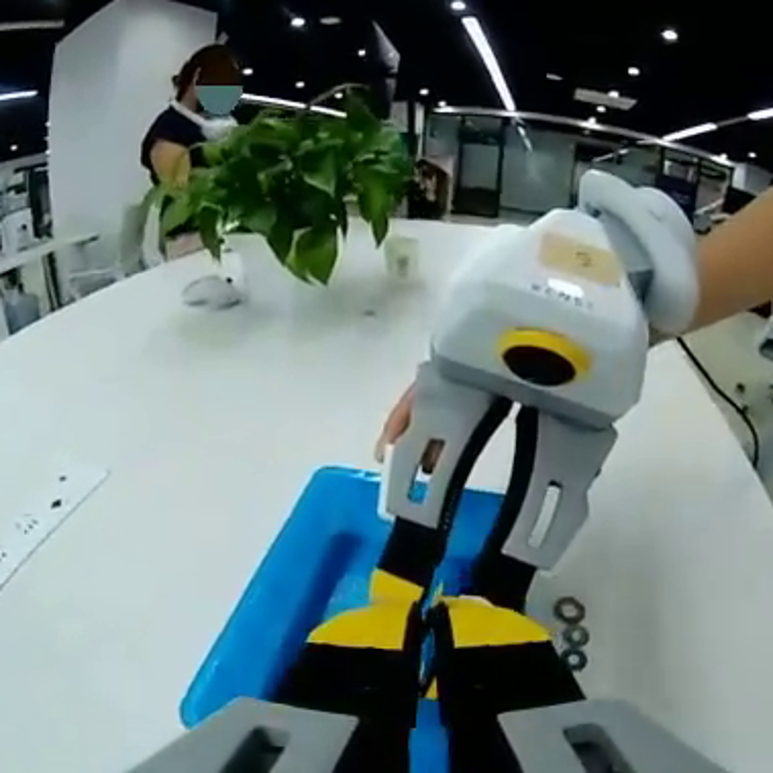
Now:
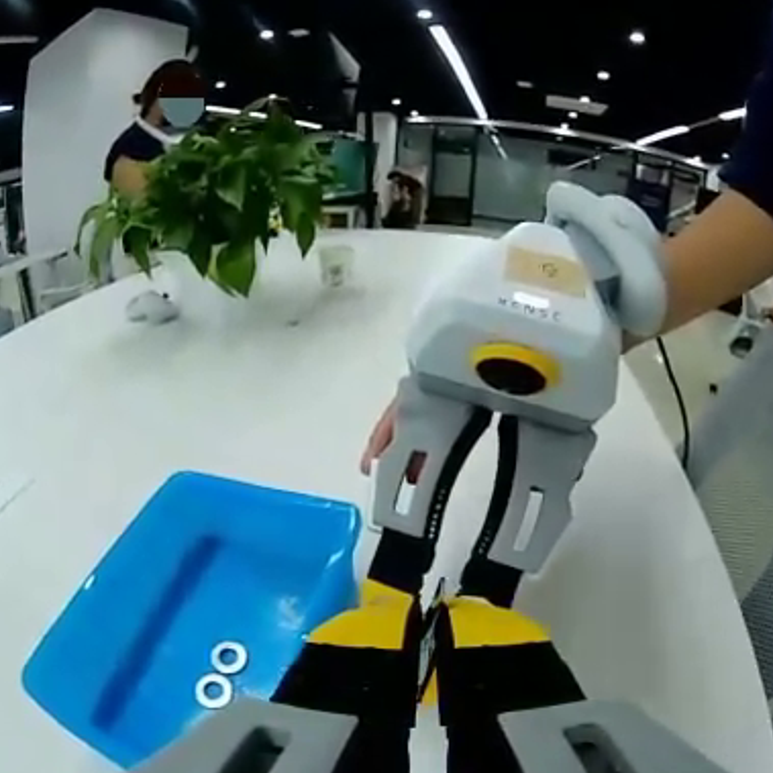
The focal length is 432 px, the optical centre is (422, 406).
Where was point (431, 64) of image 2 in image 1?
[461, 55]
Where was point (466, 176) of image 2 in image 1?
[493, 167]
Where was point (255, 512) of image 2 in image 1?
hidden
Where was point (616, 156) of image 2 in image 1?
[643, 151]
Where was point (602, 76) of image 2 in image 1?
[633, 72]
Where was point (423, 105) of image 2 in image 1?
[451, 95]
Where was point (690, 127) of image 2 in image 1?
[718, 125]
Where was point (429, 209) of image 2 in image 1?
[455, 199]
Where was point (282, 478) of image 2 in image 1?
hidden
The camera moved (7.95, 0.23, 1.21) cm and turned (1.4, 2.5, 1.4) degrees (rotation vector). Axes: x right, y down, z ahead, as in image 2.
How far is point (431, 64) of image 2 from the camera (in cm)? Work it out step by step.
Same point in image 1: (461, 55)
Lens distortion: too large to triangulate
Depth by eye ≈ 391.8 cm
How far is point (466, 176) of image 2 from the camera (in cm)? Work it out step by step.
Same point in image 1: (493, 167)
Lens distortion: too large to triangulate
Depth by eye ≈ 567.8 cm
